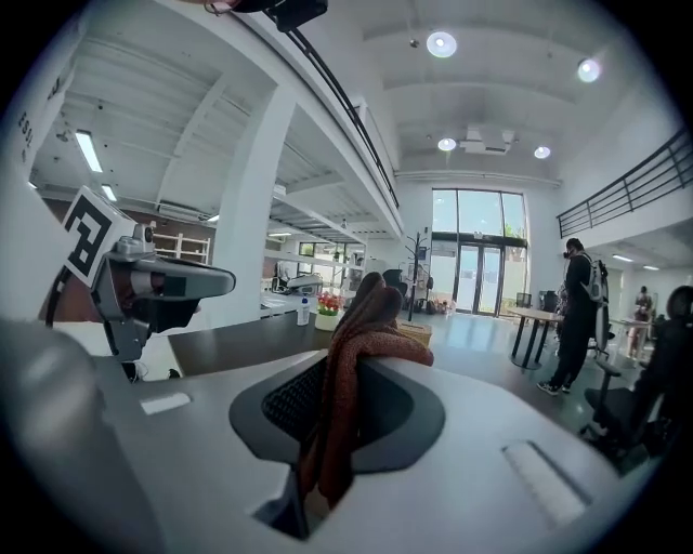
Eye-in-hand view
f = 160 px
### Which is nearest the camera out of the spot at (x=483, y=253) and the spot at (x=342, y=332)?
The spot at (x=342, y=332) sits closer.

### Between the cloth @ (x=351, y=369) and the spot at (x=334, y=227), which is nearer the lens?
I'd say the cloth @ (x=351, y=369).

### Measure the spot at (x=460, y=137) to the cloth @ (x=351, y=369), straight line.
The distance is about 6.1 m.

